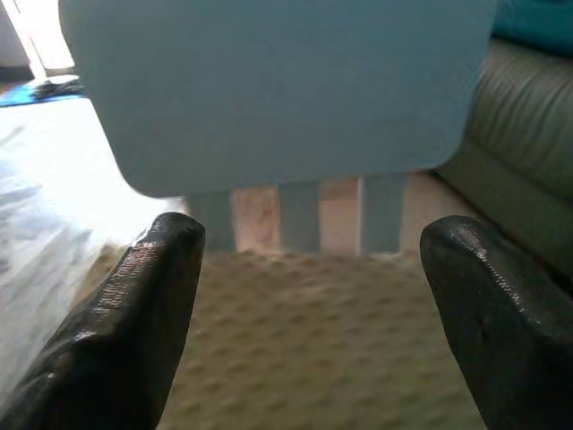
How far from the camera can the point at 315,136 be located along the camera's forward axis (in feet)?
0.996

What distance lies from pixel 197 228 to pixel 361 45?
0.243 m

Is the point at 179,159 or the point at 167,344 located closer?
the point at 167,344

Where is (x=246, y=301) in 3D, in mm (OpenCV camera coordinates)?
(-32, 64, 275)

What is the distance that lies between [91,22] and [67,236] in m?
0.864

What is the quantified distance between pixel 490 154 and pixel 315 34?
2.246 feet

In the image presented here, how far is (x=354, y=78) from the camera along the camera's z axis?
0.289 m

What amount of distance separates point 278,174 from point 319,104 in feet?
0.217

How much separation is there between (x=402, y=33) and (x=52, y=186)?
3.915 ft

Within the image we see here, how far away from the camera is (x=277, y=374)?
22.8 centimetres

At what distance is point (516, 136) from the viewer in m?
0.725

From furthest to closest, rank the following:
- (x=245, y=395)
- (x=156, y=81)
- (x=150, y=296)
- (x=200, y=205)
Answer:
(x=200, y=205) > (x=156, y=81) > (x=245, y=395) > (x=150, y=296)

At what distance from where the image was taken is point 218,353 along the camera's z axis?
0.240m

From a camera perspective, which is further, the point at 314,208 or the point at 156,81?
the point at 314,208

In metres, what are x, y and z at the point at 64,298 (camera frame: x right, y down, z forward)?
(-0.501, 0.183, 0.805)

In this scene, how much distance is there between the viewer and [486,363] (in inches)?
2.76

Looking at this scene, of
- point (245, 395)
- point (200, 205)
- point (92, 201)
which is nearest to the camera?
point (245, 395)

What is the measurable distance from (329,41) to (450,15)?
102 millimetres

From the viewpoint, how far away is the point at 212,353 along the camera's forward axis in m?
0.240

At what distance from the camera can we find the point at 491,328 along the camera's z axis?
6.8 cm

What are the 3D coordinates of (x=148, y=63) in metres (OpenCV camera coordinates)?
(-0.099, -0.108, 0.255)

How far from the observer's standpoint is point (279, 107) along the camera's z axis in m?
0.286

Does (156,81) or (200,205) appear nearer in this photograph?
(156,81)
